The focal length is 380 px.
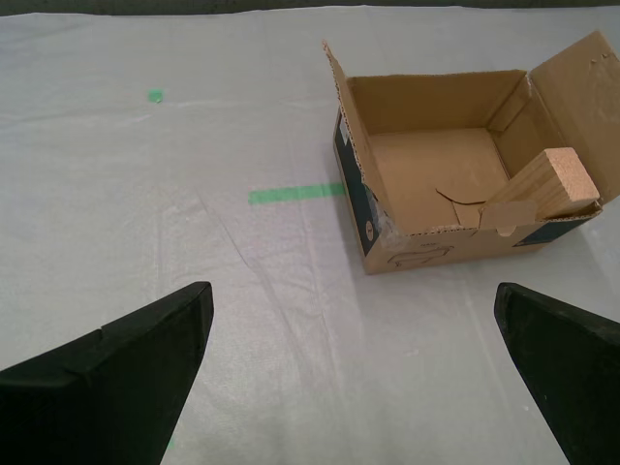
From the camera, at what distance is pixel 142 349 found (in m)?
0.071

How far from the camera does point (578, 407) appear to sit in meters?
0.077

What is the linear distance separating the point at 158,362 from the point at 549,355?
8.4 cm

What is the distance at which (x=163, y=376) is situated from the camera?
79 millimetres

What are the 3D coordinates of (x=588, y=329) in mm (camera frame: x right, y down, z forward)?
(53, 19, 74)

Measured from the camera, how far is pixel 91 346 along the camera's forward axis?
0.217 feet

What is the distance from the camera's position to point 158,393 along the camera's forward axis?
0.254 feet

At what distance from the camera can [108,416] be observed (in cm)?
6.2

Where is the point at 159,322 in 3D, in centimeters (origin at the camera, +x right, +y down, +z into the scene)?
(-3.2, 1.8, 7.7)

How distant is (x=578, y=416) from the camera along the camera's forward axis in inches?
3.03

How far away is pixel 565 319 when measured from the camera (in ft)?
0.262

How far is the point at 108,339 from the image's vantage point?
0.069 meters

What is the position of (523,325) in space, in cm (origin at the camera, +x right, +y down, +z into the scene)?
(5.0, 2.2, 9.3)
